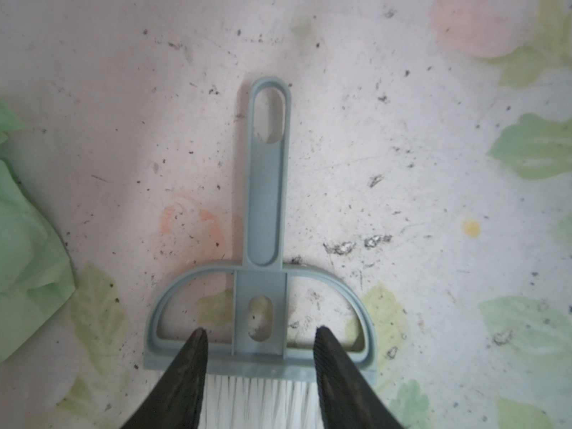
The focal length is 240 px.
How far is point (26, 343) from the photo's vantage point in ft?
0.370

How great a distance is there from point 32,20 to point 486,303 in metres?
0.248

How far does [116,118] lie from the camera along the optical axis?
4.17 inches

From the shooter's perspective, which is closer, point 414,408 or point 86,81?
point 86,81

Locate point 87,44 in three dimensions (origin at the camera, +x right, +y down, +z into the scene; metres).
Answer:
(-0.093, -0.075, 0.102)

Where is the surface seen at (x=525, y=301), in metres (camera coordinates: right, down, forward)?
(0.111, 0.038, 0.126)

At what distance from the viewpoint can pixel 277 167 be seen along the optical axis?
0.112 metres

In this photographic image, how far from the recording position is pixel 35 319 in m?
0.105

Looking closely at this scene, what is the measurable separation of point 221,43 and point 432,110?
0.100 metres

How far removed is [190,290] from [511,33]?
182 mm

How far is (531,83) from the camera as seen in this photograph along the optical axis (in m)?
0.116

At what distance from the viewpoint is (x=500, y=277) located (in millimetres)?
124

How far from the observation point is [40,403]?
0.381ft

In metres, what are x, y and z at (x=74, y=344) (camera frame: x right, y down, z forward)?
(-0.108, 0.062, 0.114)

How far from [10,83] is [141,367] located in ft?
0.476

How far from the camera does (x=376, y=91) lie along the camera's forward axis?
11.2 cm

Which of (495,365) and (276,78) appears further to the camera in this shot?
(495,365)

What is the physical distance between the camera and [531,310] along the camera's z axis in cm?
12.6

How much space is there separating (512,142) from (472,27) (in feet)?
0.167

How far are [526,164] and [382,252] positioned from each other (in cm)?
7.3
